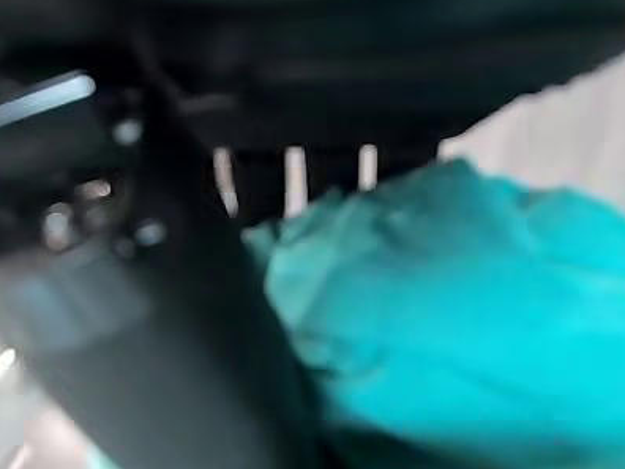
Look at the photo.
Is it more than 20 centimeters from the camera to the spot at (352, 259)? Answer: No.
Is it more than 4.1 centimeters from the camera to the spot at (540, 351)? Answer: Yes.
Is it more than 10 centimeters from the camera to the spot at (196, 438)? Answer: No.
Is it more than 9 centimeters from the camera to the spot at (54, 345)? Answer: No.
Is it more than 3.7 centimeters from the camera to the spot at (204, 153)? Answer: Yes.
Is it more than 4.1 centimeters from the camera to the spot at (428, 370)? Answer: Yes.
